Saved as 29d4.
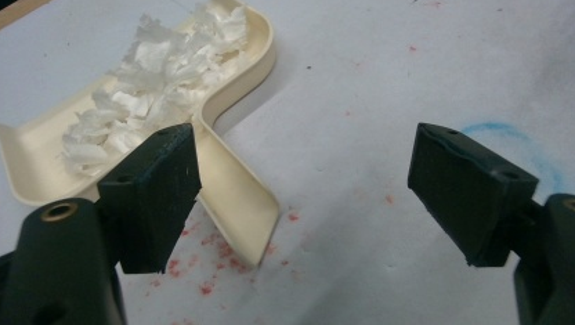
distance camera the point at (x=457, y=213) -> about 0.085 meters
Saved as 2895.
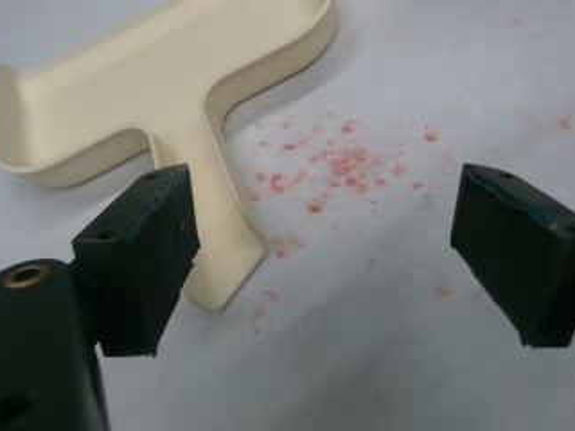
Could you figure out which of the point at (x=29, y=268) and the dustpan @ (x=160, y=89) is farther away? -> the dustpan @ (x=160, y=89)
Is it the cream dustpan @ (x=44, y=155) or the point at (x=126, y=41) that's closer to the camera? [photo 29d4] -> the cream dustpan @ (x=44, y=155)
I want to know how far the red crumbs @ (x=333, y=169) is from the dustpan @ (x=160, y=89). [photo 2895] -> about 0.103 meters
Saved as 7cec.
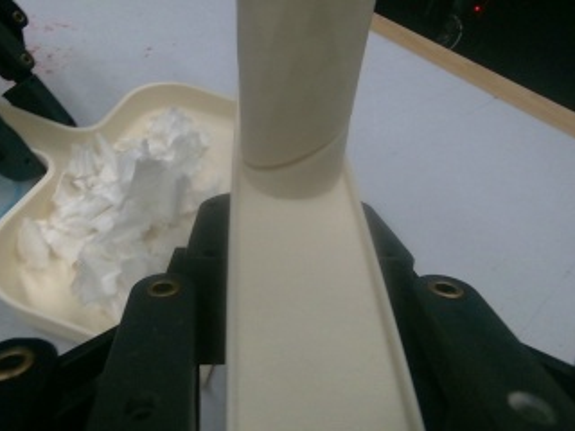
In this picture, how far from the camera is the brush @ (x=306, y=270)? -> about 0.080 meters
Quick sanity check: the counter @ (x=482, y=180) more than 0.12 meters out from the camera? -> yes
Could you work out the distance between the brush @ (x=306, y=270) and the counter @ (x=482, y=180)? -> about 0.234 meters
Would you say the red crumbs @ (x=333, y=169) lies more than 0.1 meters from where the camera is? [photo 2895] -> yes
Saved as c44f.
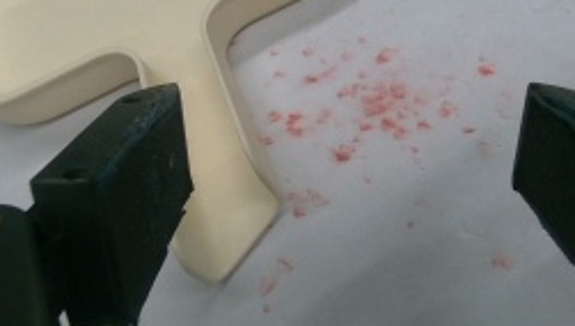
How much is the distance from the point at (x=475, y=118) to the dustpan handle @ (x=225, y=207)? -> about 0.079 meters
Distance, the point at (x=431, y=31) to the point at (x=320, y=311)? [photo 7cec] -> about 1.914 meters
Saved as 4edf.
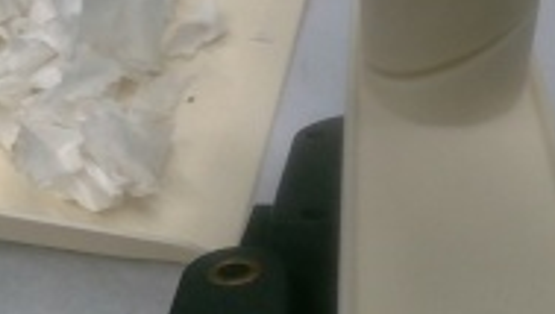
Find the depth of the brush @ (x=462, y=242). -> about 0.076 meters
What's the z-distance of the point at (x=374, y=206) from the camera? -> about 0.082 meters
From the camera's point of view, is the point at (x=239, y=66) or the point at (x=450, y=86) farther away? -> the point at (x=239, y=66)
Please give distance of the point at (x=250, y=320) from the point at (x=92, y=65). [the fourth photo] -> about 0.101 meters
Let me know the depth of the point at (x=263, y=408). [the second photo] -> about 0.122 meters
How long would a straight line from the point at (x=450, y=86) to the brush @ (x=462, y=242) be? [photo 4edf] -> about 0.025 meters
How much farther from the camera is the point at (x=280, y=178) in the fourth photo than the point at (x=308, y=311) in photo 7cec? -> 0.079 meters
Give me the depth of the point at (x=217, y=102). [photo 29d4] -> about 0.173 meters
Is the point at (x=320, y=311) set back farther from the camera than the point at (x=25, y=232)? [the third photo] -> no
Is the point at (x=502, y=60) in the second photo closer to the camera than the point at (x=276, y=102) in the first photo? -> yes
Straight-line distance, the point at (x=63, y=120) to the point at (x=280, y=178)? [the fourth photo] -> about 0.093 meters
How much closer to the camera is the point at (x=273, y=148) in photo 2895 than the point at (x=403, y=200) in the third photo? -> 0.082 meters
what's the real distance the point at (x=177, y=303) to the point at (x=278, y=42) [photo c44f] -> about 0.092 meters
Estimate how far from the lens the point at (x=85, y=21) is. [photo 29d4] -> about 0.266 meters
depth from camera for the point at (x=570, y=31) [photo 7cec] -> about 1.428 meters
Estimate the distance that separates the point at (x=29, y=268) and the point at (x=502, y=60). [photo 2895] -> about 0.169 meters
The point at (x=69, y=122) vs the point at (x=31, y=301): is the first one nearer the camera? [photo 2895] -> no
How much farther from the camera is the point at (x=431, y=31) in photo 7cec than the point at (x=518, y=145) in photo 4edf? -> 1.619 meters
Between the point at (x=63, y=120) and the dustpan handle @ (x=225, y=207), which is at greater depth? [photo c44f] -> the point at (x=63, y=120)
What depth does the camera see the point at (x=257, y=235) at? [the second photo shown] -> about 0.137 meters
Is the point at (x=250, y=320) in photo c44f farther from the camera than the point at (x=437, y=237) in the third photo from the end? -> no
